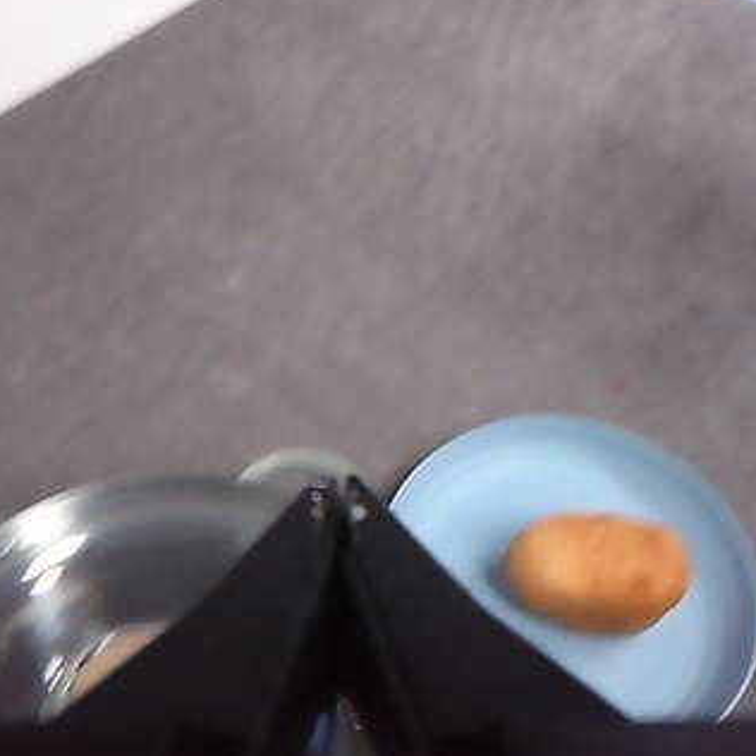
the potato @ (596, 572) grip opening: 0.06m
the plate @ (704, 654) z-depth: 0.55m
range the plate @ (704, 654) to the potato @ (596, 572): 0.07m
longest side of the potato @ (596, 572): 0.09m
